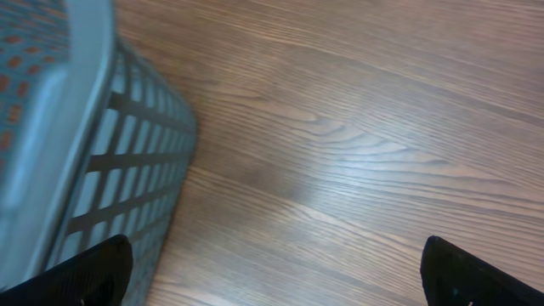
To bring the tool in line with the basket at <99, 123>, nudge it left.
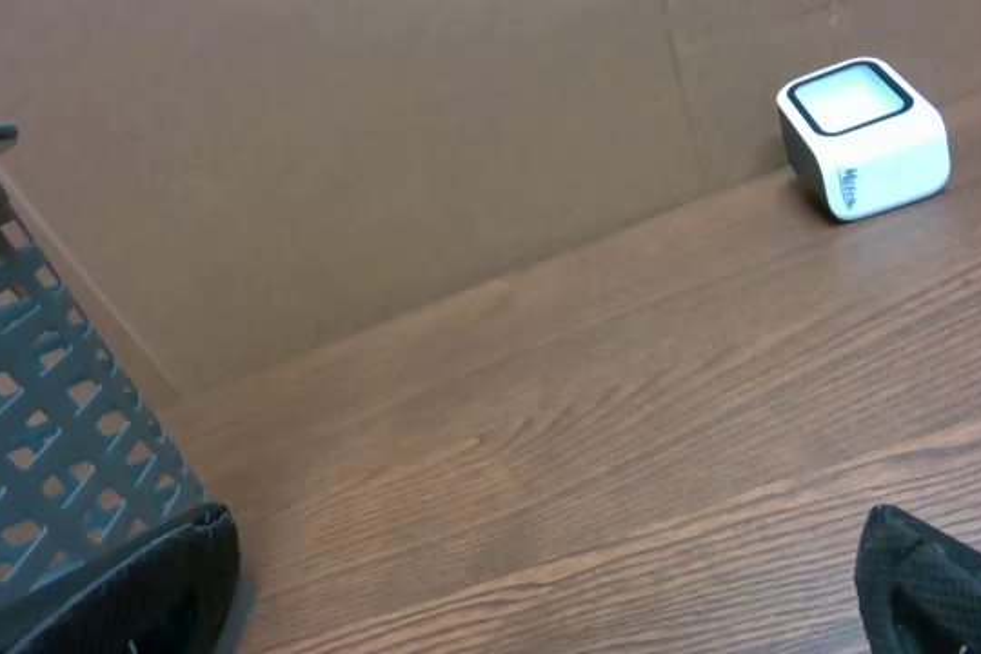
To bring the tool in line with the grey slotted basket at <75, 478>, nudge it left.
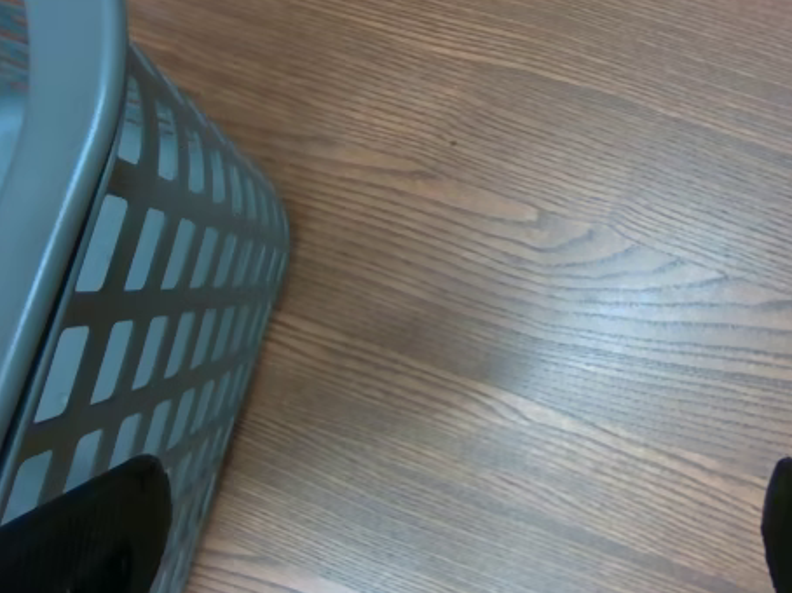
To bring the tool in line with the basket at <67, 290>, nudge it left.
